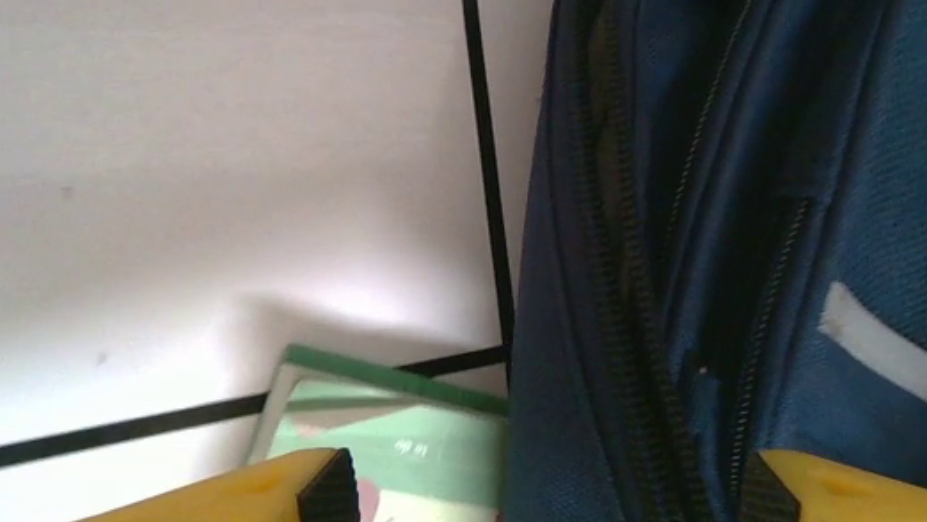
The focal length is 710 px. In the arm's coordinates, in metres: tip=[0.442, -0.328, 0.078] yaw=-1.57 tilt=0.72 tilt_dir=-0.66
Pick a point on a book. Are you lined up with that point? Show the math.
Book: pixel (425, 441)
Going straight down, the gripper lands at: (413, 415)
Error right in the picture ≈ 0.003 m
Error up in the picture ≈ -0.006 m
Picture right, in the arm's axes = (cos(yaw), sin(yaw)) = (cos(-1.57), sin(-1.57)) = (0.001, -1.000)
Picture up, in the arm's axes = (-sin(yaw), cos(yaw)) = (1.000, 0.001)
Move = error right × picture right + error up × picture up = 0.003 × (0.001, -1.000) + (-0.006) × (1.000, 0.001) = (-0.006, -0.003) m
Goal = tip + move = (0.442, -0.328) + (-0.006, -0.003) = (0.436, -0.331) m
Length of the move = √((-0.006)² + (-0.003)²) = 0.007 m
Lined up (within 0.02 m)? 0.007 < 0.02, so yes
